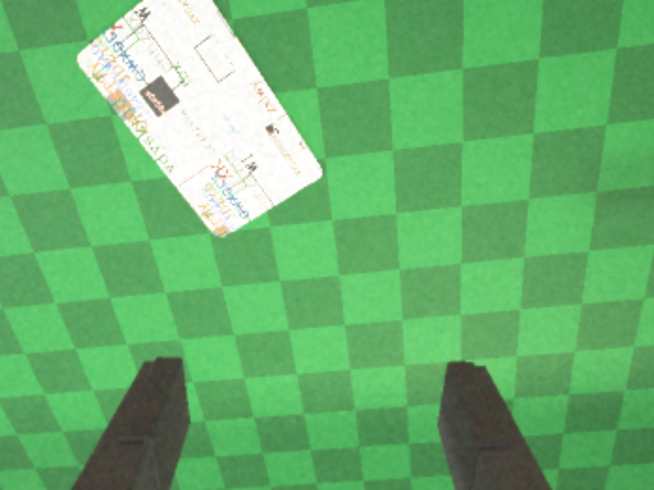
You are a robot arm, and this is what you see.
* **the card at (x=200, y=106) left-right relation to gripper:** Left.
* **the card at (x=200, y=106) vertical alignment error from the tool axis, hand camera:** 4.8 cm up.
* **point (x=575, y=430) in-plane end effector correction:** 13.5 cm to the right; 11.3 cm down.
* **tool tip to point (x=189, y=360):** 14.7 cm.
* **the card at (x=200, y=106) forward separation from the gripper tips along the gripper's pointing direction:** 10.6 cm.
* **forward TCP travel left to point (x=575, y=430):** 10.8 cm.
